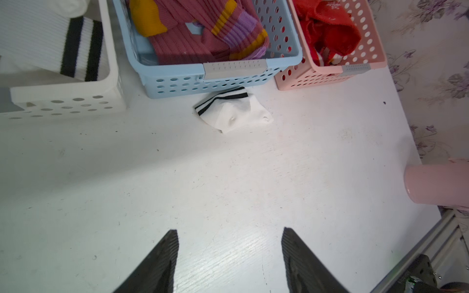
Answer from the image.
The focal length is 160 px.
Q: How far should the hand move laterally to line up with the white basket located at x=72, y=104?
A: 14.9 cm to the left.
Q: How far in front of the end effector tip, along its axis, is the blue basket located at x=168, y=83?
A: 13.7 cm.
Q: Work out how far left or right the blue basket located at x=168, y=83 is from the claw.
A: 7.3 cm to the left.
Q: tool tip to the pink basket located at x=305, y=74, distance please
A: 24.2 cm.
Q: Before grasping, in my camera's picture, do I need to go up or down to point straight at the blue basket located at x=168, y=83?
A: Up.
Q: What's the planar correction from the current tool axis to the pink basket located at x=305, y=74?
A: 11.2 cm to the right, 6.4 cm up.
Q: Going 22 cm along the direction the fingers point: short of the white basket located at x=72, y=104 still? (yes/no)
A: No.
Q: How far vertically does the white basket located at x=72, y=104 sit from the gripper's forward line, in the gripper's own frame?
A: 5.0 cm up.
